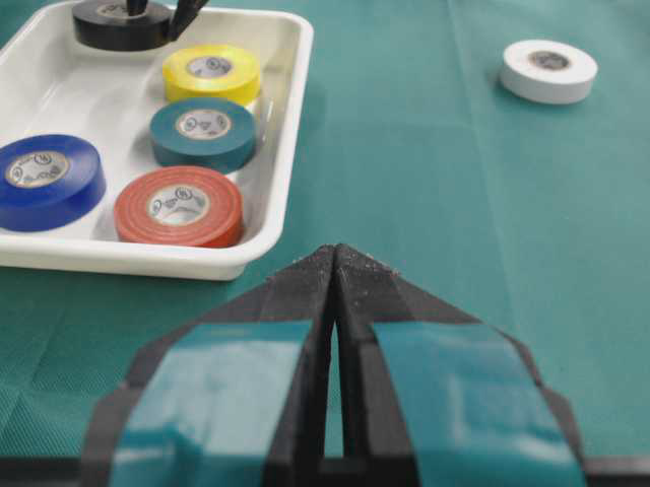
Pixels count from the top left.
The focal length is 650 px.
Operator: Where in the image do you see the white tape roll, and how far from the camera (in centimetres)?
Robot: [549, 71], 49.5 centimeters
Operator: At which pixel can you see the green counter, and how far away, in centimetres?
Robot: [426, 203], 39.9 centimeters
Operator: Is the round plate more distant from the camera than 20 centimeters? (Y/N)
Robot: not found
